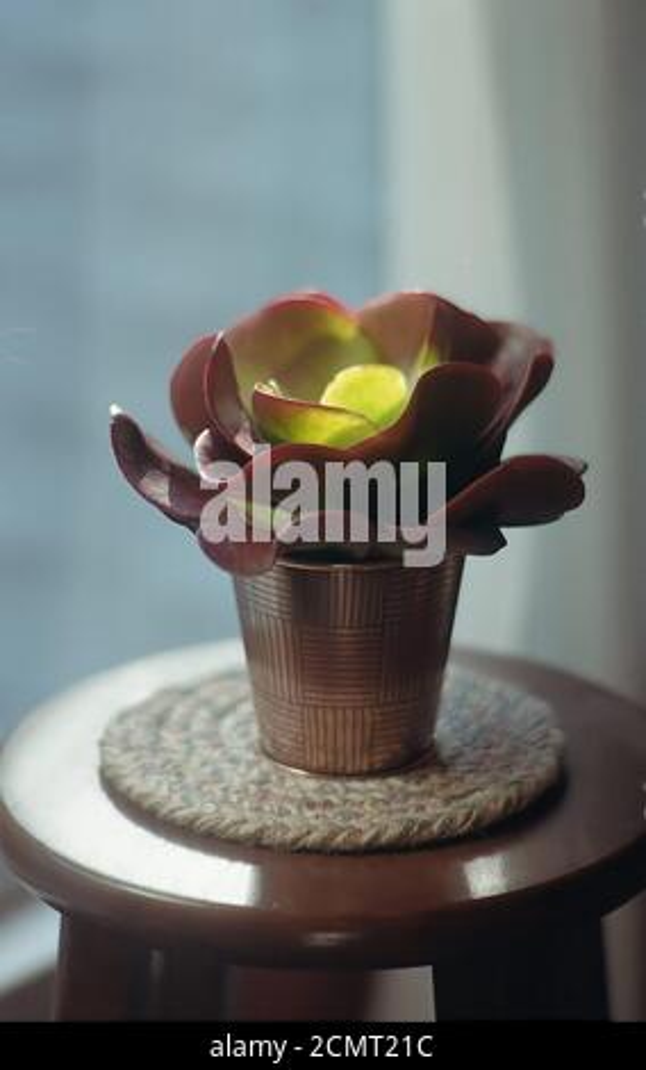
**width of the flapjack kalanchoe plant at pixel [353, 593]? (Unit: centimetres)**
Something like 20.0 centimeters.

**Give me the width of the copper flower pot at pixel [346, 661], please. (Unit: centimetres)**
About 9.7 centimeters, judging by the image.

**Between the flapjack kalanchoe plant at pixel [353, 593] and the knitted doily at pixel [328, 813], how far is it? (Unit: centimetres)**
They're about 9.2 centimeters apart.

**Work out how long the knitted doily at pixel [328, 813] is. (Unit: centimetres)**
around 20.0 centimeters

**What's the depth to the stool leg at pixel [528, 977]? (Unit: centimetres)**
The depth is 80.1 centimeters.

